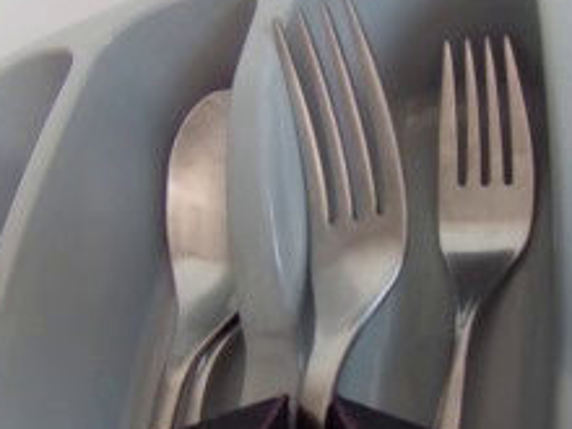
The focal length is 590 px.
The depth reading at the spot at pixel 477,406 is 11.7 centimeters.
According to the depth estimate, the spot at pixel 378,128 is 11.6 centimeters from the camera.
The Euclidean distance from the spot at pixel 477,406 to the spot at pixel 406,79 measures 8.5 centimeters.
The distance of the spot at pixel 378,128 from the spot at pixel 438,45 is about 4.3 centimeters.
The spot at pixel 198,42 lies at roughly 16.1 centimeters from the camera.
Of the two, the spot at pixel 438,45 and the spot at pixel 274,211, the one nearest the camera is the spot at pixel 274,211.
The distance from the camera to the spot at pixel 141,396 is 16.0 centimeters.
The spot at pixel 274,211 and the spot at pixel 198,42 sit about 7.1 centimeters from each other.
